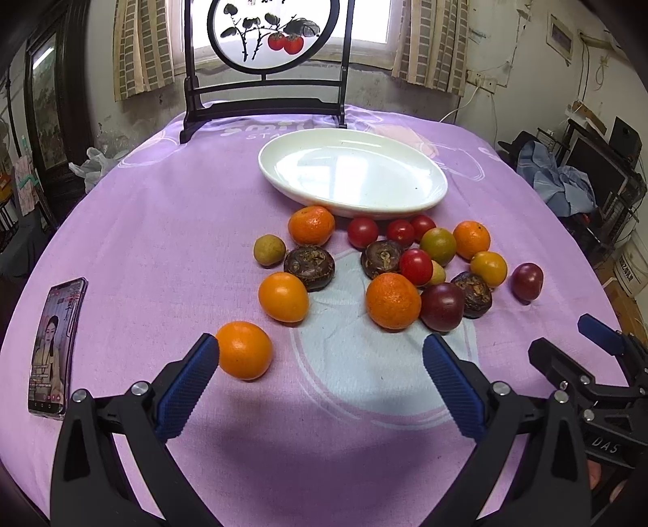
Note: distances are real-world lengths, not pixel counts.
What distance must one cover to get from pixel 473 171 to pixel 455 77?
0.726m

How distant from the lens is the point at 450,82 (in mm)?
719

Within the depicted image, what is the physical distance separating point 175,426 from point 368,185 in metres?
0.319

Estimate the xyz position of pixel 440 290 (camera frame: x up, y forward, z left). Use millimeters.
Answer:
(-18, 175, -92)

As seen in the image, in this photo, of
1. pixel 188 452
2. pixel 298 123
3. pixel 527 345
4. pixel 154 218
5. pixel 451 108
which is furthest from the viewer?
pixel 451 108

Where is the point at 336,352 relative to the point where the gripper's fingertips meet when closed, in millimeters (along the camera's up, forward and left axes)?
(-26, 39, -12)

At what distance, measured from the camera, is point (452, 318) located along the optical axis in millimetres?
167

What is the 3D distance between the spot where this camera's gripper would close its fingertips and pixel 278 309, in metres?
0.047

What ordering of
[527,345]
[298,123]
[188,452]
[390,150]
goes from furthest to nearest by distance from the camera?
[298,123], [390,150], [527,345], [188,452]

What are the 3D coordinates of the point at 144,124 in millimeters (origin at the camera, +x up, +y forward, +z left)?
(746, 903, 920)

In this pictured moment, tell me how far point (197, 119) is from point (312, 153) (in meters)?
0.335

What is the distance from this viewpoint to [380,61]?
797 mm

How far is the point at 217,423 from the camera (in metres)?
0.129

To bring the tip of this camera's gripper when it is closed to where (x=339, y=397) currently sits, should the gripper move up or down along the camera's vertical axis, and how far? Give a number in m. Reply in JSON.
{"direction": "down", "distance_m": 0.051}

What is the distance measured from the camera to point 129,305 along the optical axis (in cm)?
17.7

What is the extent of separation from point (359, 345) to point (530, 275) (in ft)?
0.646

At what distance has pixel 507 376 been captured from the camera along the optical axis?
152mm

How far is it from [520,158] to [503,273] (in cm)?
107.6

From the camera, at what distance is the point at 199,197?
11.15 inches

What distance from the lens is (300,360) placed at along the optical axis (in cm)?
16.4

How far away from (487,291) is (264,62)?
1.826ft

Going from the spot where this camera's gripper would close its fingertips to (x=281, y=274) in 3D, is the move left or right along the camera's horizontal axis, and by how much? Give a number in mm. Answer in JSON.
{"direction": "left", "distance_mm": 27}

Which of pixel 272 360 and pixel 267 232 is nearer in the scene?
pixel 272 360

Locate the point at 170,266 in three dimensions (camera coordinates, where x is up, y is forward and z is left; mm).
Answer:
(0, 209, 144)

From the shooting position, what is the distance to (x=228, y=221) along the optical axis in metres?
0.255

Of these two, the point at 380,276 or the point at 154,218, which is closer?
the point at 380,276

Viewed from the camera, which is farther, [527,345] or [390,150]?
[390,150]
